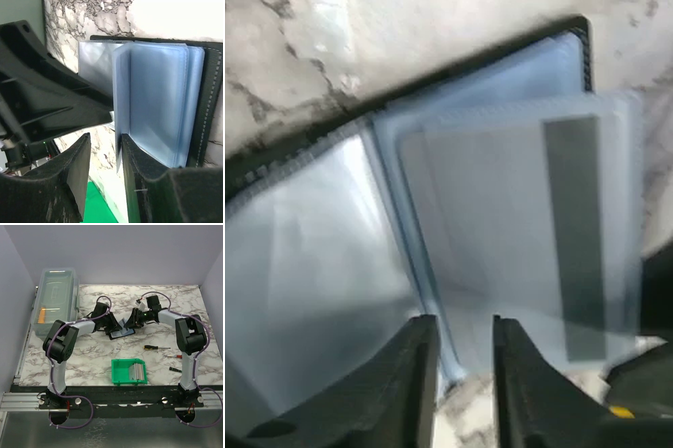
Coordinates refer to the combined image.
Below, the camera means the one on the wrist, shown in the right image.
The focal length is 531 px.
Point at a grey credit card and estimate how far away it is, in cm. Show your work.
Location: (511, 221)
Endpoints: (424, 236), (641, 229)
Size in pixels = √((641 − 424)² + (236 − 229)²) = 217 px
Actual size ≈ 5.9 cm
Depth = focal length × actual size ÷ size in pixels = 531 × 5.9 ÷ 217 = 14.4 cm
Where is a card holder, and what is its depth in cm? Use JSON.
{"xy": [270, 271], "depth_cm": 11.6}
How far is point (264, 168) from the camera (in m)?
0.116
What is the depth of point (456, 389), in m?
0.196
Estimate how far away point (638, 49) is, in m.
0.202
